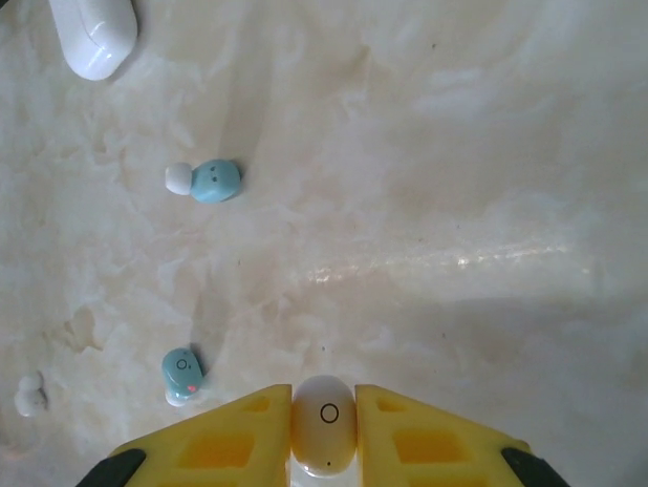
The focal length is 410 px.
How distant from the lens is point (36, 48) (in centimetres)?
24.9

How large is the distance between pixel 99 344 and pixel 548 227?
0.234 m

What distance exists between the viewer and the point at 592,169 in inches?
3.85

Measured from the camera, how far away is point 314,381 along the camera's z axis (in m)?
0.093

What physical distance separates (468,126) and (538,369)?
6.7 cm

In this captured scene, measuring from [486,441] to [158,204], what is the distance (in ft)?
0.561

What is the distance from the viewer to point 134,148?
0.199m

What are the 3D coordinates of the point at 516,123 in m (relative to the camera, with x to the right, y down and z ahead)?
(0.050, -0.031, 0.106)

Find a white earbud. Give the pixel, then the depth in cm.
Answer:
(323,432), 8.8 cm

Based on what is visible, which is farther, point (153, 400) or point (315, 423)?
point (153, 400)

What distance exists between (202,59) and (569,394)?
0.566ft

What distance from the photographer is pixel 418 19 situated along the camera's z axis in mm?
119

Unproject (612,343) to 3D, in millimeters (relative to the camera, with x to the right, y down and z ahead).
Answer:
(69, 24, 98)

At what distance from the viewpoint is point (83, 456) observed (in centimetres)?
25.3

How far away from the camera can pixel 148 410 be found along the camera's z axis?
0.686 ft

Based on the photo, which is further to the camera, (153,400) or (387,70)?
(153,400)

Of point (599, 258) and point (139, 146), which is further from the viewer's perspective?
point (139, 146)

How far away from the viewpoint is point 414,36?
12.0 cm
